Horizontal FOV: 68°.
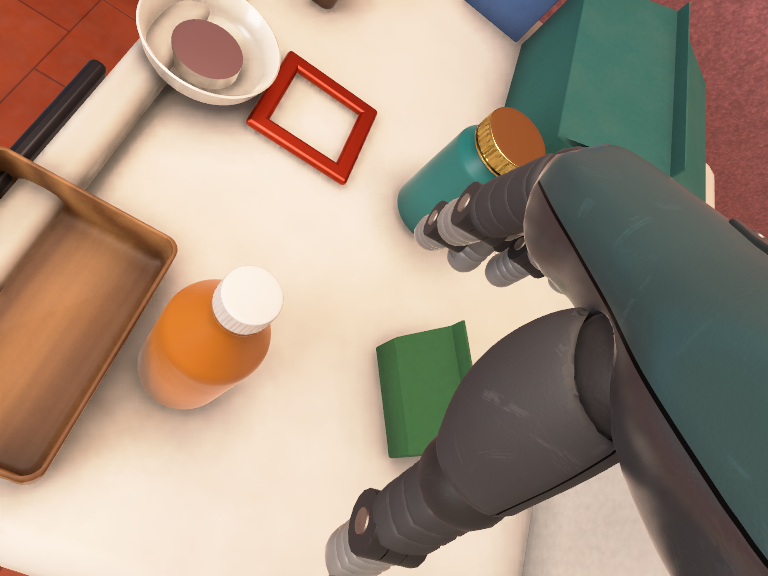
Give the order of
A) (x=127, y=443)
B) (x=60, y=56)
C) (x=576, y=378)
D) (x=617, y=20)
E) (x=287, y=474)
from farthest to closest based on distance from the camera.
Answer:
(x=60, y=56), (x=617, y=20), (x=287, y=474), (x=127, y=443), (x=576, y=378)

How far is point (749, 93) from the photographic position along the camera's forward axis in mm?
1146

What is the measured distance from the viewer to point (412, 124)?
1.869 ft

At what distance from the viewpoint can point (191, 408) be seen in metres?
0.368

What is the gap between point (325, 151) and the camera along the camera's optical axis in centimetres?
50.3

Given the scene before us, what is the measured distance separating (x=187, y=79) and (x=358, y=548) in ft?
1.336

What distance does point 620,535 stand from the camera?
1.309 feet

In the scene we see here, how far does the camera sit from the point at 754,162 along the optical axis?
4.172 ft

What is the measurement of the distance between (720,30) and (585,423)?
1246 mm

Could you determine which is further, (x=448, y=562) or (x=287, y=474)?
(x=448, y=562)

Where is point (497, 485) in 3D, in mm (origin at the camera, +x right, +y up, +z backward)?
(22, -38, -108)

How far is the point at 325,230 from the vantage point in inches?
18.70

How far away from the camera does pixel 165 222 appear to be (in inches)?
16.07

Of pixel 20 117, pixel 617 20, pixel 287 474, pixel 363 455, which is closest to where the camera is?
pixel 287 474

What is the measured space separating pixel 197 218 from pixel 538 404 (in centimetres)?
37.1

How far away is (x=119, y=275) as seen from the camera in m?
0.376

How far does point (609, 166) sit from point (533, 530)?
42.5 centimetres

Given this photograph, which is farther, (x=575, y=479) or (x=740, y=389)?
(x=575, y=479)

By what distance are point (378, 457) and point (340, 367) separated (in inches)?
2.90

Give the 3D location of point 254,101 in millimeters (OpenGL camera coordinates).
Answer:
(-110, 158, -482)

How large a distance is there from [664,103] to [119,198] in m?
0.492

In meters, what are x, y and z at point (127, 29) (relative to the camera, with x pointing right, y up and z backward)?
(-0.638, 0.643, -1.411)

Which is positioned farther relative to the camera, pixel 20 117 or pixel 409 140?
pixel 20 117
